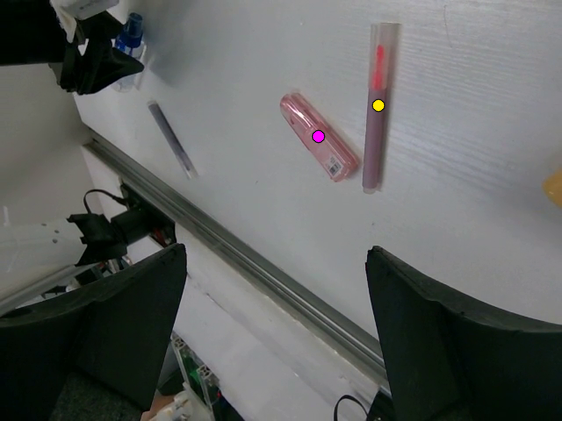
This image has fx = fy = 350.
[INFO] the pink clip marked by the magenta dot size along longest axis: 85 millimeters
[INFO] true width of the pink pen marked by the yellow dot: 15 millimeters
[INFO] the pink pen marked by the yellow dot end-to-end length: 115 millimeters
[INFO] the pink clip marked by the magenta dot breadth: 26 millimeters
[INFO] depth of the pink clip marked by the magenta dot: 277 millimeters
